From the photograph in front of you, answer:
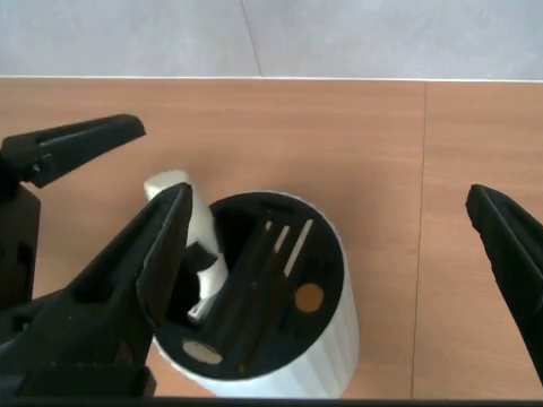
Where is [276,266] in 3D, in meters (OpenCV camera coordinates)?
(0.004, 0.045, 0.268)

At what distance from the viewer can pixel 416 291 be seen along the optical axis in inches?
16.91

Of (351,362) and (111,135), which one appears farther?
(351,362)

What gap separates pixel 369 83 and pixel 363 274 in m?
0.381

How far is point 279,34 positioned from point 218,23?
0.113 metres

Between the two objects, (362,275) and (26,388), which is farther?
(362,275)

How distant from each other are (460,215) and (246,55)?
0.488 meters

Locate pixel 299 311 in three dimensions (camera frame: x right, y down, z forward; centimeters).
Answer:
(1.9, 7.2, 24.6)

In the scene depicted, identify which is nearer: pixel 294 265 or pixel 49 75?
pixel 294 265

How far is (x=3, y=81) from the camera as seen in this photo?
38.25 inches

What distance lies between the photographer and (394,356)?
1.282 feet

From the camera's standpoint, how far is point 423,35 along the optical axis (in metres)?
0.577

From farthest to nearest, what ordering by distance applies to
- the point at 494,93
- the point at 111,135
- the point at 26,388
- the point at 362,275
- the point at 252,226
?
the point at 494,93 > the point at 362,275 > the point at 252,226 > the point at 111,135 > the point at 26,388

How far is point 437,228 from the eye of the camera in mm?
472

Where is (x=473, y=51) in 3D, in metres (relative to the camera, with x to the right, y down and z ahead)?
(0.330, -0.249, 0.574)

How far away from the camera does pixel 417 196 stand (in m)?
0.509

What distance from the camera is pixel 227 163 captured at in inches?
25.26

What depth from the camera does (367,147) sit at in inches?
23.18

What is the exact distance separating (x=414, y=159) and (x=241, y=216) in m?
0.357

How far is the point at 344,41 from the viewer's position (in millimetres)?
632

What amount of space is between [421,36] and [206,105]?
16.65 inches

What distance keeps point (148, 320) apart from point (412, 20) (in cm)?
62.3

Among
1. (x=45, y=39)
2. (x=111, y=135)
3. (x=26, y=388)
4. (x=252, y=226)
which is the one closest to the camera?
(x=26, y=388)
